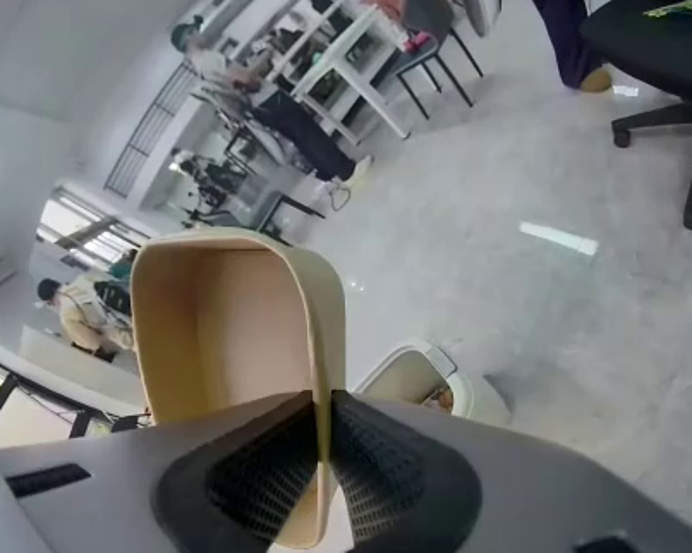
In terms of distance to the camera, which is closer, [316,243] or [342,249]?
[342,249]

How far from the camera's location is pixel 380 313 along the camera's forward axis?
113.0 centimetres

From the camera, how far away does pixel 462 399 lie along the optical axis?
0.37m

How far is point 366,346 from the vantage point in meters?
1.11

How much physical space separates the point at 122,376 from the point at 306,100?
9.604ft

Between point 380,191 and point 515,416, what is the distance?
1.34 meters

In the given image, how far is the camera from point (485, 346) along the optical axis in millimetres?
736

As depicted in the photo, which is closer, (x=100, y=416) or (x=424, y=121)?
(x=424, y=121)

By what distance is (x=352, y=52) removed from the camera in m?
2.88

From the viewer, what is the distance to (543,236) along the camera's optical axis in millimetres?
722

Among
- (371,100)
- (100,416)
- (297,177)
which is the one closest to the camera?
(371,100)

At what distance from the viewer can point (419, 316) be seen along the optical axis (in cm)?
97.0

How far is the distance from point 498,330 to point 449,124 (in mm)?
1197

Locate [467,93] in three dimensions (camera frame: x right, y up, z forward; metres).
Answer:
(0.754, 1.089, 1.299)

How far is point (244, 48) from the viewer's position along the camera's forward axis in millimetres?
1832

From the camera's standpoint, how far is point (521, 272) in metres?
0.74

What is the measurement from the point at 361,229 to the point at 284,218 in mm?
1478

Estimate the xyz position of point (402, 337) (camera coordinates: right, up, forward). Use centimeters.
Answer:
(21.9, -23.5, 98.5)

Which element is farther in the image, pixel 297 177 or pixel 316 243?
pixel 297 177

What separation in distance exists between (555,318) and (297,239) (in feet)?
6.26

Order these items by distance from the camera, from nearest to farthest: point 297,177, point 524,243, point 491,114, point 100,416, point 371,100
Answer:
point 524,243 → point 491,114 → point 371,100 → point 100,416 → point 297,177

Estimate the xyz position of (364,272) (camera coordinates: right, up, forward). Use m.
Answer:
(0.098, 0.021, 1.336)

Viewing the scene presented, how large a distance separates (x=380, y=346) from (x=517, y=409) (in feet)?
1.85
